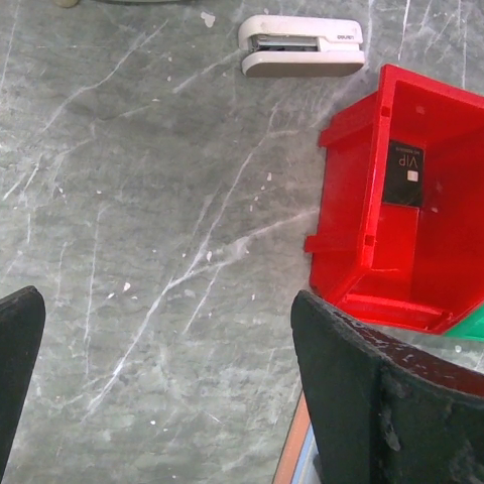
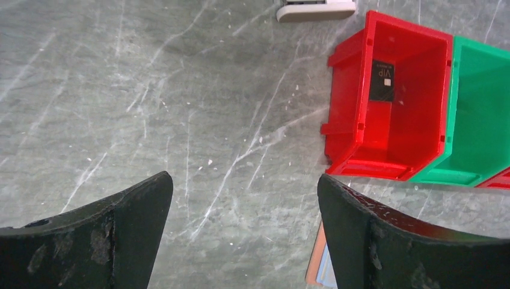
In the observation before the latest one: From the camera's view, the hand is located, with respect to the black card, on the left.
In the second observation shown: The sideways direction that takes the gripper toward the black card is right.
